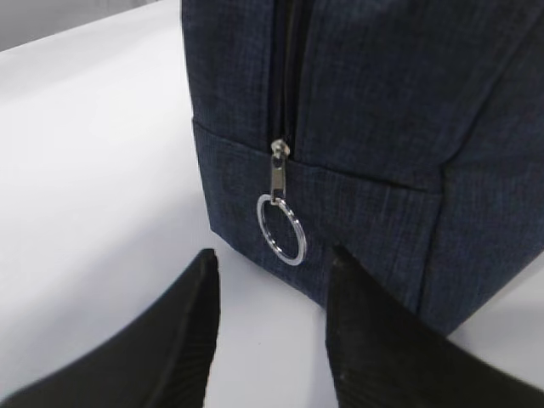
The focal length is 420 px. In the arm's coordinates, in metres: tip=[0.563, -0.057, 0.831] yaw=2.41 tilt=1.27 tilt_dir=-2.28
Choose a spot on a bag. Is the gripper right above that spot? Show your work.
Bag: at (403, 105)
Spot straight below the gripper: (283, 395)
Offset right in the image ≈ 0.039 m
Offset up in the image ≈ 0.024 m
Image right, in the arm's axes = (cos(yaw), sin(yaw)) = (cos(2.41), sin(2.41)) = (-0.744, 0.668)
Image up, in the arm's axes = (-sin(yaw), cos(yaw)) = (-0.668, -0.744)
Move = offset right × image right + offset up × image up = 0.039 × (-0.744, 0.668) + 0.024 × (-0.668, -0.744) = (-0.045, 0.008) m
Target = tip + move = (0.563, -0.057) + (-0.045, 0.008) = (0.518, -0.049) m
Distance to move = √((-0.045)² + 0.008²) = 0.046 m
Lined up (within 0.02 m)? 0.046 ≥ 0.02, so no
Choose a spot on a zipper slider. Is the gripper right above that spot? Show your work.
Zipper slider: at (280, 149)
Spot straight below the gripper: (283, 395)
Offset right in the image ≈ 0.006 m
Offset up in the image ≈ 0.044 m
Image right, in the arm's axes = (cos(yaw), sin(yaw)) = (cos(2.41), sin(2.41)) = (-0.744, 0.668)
Image up, in the arm's axes = (-sin(yaw), cos(yaw)) = (-0.668, -0.744)
Move = offset right × image right + offset up × image up = 0.006 × (-0.744, 0.668) + 0.044 × (-0.668, -0.744) = (-0.034, -0.029) m
Target = tip + move = (0.563, -0.057) + (-0.034, -0.029) = (0.529, -0.086) m
Distance to move = √((-0.034)² + (-0.029)²) = 0.045 m
Lined up (within 0.02 m)? 0.045 ≥ 0.02, so no
